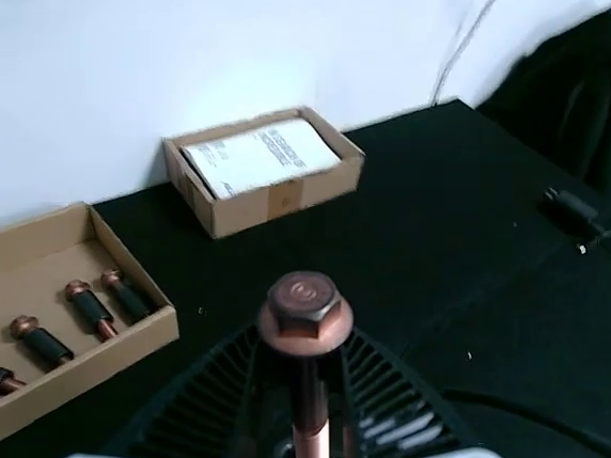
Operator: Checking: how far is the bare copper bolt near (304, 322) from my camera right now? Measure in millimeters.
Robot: Approximately 107 millimeters.
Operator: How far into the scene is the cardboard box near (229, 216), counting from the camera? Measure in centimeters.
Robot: Approximately 44.8 centimeters.
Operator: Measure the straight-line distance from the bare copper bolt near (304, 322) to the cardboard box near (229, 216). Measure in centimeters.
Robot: Approximately 35.6 centimeters.
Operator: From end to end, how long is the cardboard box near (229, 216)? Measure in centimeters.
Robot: Approximately 18.7 centimeters.
